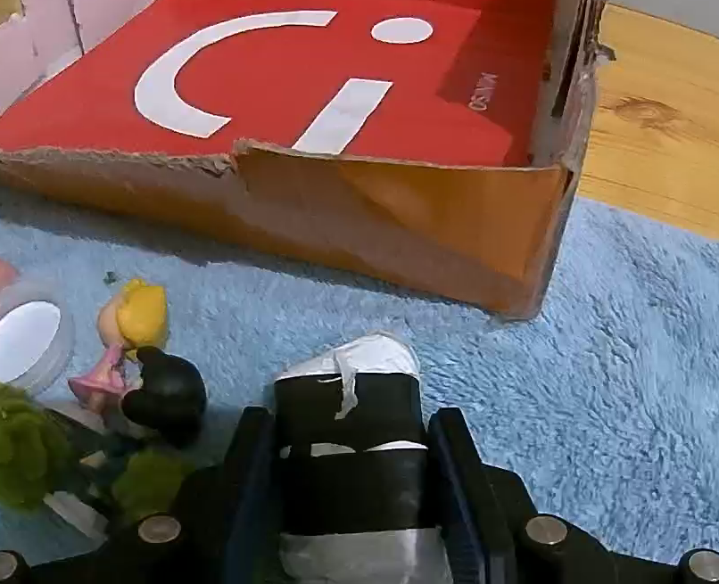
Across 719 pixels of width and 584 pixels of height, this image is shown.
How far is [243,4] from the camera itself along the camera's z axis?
0.997 feet

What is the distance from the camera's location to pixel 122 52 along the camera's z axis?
27.1 cm

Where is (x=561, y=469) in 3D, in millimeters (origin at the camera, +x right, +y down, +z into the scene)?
(49, 43, 124)

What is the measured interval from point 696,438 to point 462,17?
0.242 metres

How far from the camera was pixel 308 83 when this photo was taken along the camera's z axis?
0.774ft

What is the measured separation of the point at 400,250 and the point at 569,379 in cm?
5.7

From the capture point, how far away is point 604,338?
14.6 cm

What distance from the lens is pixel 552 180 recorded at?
11.5 centimetres

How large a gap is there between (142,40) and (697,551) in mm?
333

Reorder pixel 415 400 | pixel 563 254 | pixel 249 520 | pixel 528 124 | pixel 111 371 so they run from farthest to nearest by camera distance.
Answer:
pixel 528 124, pixel 563 254, pixel 111 371, pixel 415 400, pixel 249 520

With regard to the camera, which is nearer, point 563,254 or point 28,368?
point 28,368

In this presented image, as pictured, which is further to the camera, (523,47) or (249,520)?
(523,47)

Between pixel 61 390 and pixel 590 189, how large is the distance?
0.192 meters

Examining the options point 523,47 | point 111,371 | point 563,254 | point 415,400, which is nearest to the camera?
point 415,400

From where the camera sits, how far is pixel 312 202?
0.456ft

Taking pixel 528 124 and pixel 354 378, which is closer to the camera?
pixel 354 378

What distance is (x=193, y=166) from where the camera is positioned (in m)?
0.139

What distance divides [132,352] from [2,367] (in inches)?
1.75

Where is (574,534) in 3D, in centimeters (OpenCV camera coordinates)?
(3.4, 3.8, 7.6)

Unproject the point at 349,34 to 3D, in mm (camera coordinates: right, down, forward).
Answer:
(-5, -134, 266)

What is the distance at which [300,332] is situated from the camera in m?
0.153

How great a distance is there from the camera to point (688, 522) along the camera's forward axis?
11.1 cm

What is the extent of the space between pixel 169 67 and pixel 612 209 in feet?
0.713
